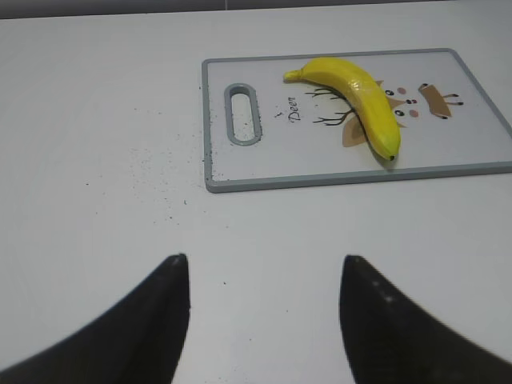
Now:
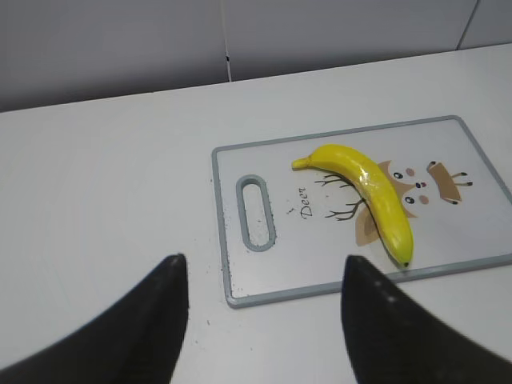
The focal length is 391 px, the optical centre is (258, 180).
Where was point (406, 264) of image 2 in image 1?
[392, 158]
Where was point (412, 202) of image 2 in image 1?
[402, 114]
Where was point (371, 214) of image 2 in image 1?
[360, 120]
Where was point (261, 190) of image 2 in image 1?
[250, 98]
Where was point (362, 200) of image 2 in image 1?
[352, 110]
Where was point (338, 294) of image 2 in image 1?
[321, 187]
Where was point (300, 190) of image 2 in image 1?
[289, 98]
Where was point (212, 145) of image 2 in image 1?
[202, 58]
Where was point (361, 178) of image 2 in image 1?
[352, 85]
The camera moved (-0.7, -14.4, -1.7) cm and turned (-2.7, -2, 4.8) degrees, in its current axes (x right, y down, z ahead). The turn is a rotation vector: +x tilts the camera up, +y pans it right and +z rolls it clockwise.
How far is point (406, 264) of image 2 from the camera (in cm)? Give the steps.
Same point in image 1: (392, 158)
Lens distortion: small
Corrected for the turn = (392, 158) rotated by (2.7, 2, -4.8) degrees = (405, 127)
Shift in y = 127 - 264 = -137 px
Pixels from centre = 127 - 180 = -53 px
Depth = (focal length × move down - pixels from centre × move ahead) / shift = (391 × (-14.4) - (-53) × (-1.7)) / (-137) = (-5630.4 - 90.1) / (-137) = -5720.5 / (-137) = 41.8 cm
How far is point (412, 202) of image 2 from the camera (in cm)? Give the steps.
Same point in image 1: (402, 114)
Lens distortion: small
Corrected for the turn = (402, 114) rotated by (2.7, 2, -4.8) degrees = (412, 81)
Shift in y = 81 - 202 = -121 px
Pixels from centre = 81 - 180 = -99 px
Depth = (focal length × move down - pixels from centre × move ahead) / shift = (391 × (-14.4) - (-99) × (-1.7)) / (-121) = (-5630.4 - 168.3) / (-121) = -5798.7 / (-121) = 47.9 cm
